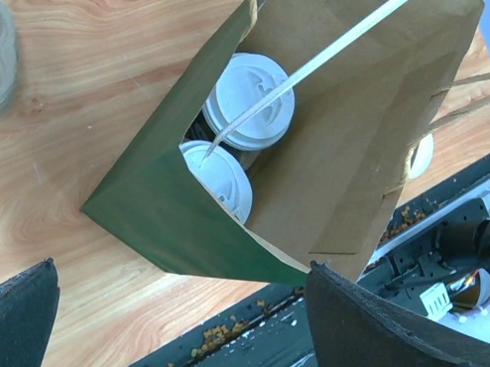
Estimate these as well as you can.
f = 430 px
Moving straight along its axis, the tool tip reaches the level of the paper bag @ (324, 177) after 0.131 m.
The lateral offset of the paper bag from the gripper fingertips is 0.098 m right.
